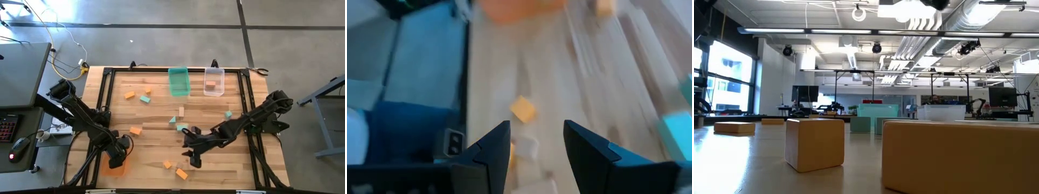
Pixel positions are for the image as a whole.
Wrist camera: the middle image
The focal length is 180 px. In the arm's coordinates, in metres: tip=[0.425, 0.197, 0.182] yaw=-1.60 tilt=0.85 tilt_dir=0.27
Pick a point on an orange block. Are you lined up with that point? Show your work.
Orange block: at (523, 109)
Spot straight below the gripper: (568, 158)
Gap right in the image: about -0.061 m
Gap up in the image: about 0.074 m
Image right, in the arm's axes = (cos(yaw), sin(yaw)) = (cos(-1.60), sin(-1.60)) = (-0.029, -1.000)
Image up, in the arm's axes = (-sin(yaw), cos(yaw)) = (1.000, -0.029)
Move = gap right * image right + gap up * image up = -0.061 * (-0.029, -1.000) + 0.074 * (1.000, -0.029) = (0.076, 0.059) m
Target = tip + move = (0.425, 0.197) + (0.076, 0.059) = (0.501, 0.256) m
Length of the move = sqrt(0.076^2 + 0.059^2) = 0.096 m
Lined up (within 0.02 m)? 0.096 >= 0.02, so no
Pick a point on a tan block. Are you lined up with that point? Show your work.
Tan block: at (526, 146)
Spot straight below the gripper: (568, 158)
Gap right in the image: about -0.056 m
Gap up in the image: about 0.014 m
Image right, in the arm's axes = (cos(yaw), sin(yaw)) = (cos(-1.60), sin(-1.60)) = (-0.029, -1.000)
Image up, in the arm's axes = (-sin(yaw), cos(yaw)) = (1.000, -0.029)
Move = gap right * image right + gap up * image up = -0.056 * (-0.029, -1.000) + 0.014 * (1.000, -0.029) = (0.016, 0.056) m
Target = tip + move = (0.425, 0.197) + (0.016, 0.056) = (0.441, 0.253) m
Length of the move = sqrt(0.016^2 + 0.056^2) = 0.058 m
Lined up (within 0.02 m)? 0.058 >= 0.02, so no
